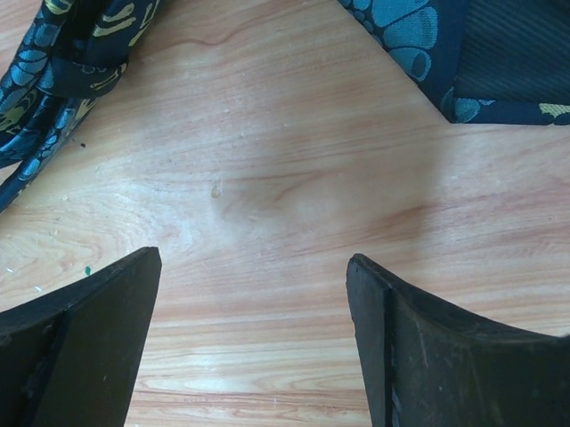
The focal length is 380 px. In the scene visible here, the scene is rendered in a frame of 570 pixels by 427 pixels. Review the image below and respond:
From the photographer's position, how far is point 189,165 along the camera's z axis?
0.566ft

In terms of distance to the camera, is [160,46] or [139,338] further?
[160,46]

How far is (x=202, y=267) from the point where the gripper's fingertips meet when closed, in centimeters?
5.1

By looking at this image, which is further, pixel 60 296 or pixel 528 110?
pixel 528 110

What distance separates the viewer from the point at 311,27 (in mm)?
142

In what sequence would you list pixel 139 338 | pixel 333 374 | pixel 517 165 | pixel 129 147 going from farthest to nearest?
1. pixel 333 374
2. pixel 129 147
3. pixel 517 165
4. pixel 139 338

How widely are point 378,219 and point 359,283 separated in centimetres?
4.2

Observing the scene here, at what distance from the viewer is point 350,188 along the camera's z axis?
0.160m

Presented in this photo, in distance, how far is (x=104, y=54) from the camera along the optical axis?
14.2cm

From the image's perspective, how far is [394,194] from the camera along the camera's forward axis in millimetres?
157

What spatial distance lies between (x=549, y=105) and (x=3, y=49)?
0.753 feet

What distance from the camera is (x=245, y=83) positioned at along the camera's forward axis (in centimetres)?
15.4

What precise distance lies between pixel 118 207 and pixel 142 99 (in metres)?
0.057

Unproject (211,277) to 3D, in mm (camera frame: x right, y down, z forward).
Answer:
(-37, 32, 191)

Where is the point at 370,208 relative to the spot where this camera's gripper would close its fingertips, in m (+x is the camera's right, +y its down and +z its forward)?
(0.049, -0.019, 0.013)

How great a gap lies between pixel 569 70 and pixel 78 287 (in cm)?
16.3

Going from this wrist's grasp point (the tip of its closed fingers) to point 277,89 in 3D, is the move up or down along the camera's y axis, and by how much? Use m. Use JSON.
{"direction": "up", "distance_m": 0.067}

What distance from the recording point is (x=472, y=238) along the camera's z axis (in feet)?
0.515

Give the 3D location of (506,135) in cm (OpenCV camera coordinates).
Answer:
(8.0, -2.8, 14.2)

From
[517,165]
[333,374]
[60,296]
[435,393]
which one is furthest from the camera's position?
[333,374]

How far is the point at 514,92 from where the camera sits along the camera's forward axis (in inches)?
5.16

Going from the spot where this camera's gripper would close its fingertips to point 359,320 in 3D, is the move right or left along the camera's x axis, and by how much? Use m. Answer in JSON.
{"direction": "right", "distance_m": 0.038}

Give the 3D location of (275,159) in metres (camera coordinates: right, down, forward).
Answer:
(-0.004, -0.023, 0.163)

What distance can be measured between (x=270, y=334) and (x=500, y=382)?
153 mm

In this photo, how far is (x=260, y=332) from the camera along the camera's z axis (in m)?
0.197

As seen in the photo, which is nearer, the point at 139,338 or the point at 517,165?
the point at 139,338

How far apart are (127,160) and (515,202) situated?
0.167 m
